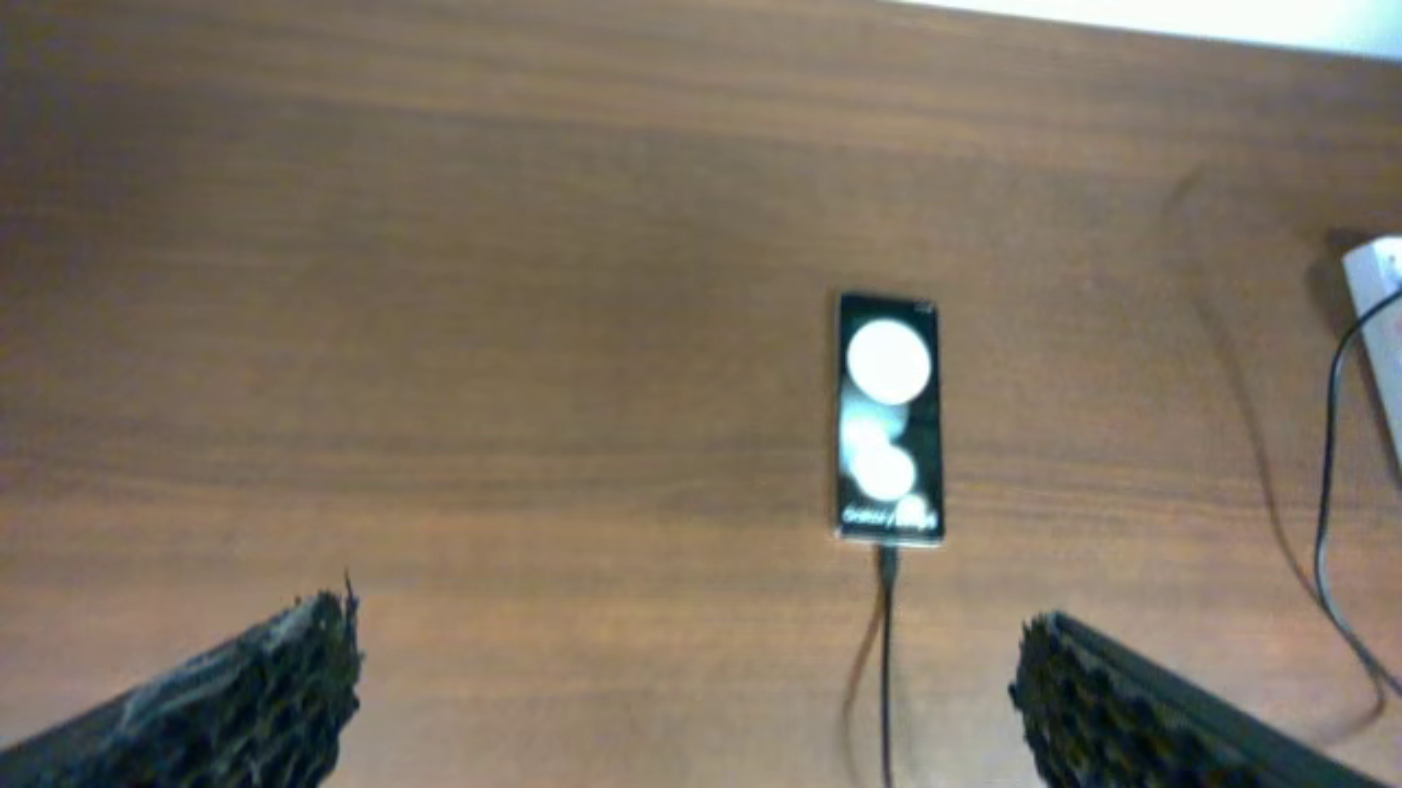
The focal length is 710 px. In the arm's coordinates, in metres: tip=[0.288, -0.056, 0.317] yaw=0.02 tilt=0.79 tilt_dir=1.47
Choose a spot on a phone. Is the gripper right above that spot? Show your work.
Phone: pixel (888, 327)
Going straight down, the gripper lands at: (625, 636)
Gap right in the picture ≈ 0.168 m
Gap up in the picture ≈ 0.200 m
Picture right, in the arm's axes = (cos(yaw), sin(yaw)) = (cos(0.02), sin(0.02)) = (1.000, 0.020)
Picture up, in the arm's axes = (-sin(yaw), cos(yaw)) = (-0.020, 1.000)
Move = gap right × picture right + gap up × picture up = 0.168 × (1.000, 0.020) + 0.200 × (-0.020, 1.000) = (0.164, 0.203) m
New position = tip + move = (0.288, -0.056) + (0.164, 0.203) = (0.452, 0.147) m
Distance to move = √(0.164² + 0.203²) = 0.261 m
Lined up (within 0.02 m)? 0.261 ≥ 0.02, so no
